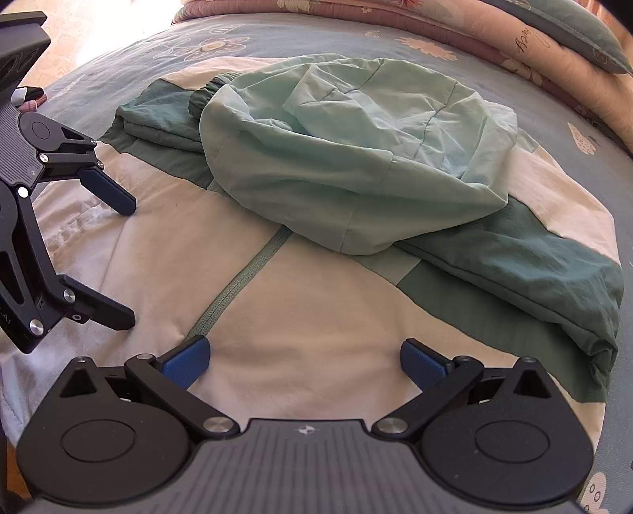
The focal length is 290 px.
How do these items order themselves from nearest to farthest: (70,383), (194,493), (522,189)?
(194,493) < (70,383) < (522,189)

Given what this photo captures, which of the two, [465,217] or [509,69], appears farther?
[509,69]

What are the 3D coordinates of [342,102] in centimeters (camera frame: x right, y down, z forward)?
(2.7, -12.6, 19.2)

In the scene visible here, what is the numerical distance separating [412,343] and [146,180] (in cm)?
23.3

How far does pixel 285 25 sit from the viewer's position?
0.551m

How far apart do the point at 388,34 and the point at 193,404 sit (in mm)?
825

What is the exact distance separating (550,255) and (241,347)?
19.9 cm

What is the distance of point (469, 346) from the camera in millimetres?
143

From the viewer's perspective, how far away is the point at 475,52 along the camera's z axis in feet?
1.743

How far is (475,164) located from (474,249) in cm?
6.0

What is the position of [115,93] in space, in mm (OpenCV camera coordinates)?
(-333, -314, 365)

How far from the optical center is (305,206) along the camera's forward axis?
0.161 meters

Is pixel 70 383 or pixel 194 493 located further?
pixel 70 383

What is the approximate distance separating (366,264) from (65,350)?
0.666ft

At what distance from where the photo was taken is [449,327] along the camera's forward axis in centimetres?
14.9

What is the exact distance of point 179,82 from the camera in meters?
0.283

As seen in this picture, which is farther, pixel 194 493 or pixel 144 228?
pixel 144 228

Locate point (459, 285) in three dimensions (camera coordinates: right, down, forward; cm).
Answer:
(9.3, 0.8, 16.1)

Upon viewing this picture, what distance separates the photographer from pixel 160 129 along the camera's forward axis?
235mm

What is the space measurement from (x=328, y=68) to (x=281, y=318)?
246 mm

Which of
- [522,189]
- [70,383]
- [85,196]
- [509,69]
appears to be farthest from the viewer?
[509,69]

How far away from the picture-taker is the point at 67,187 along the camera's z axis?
8.56 inches

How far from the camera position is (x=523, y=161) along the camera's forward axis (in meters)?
0.200
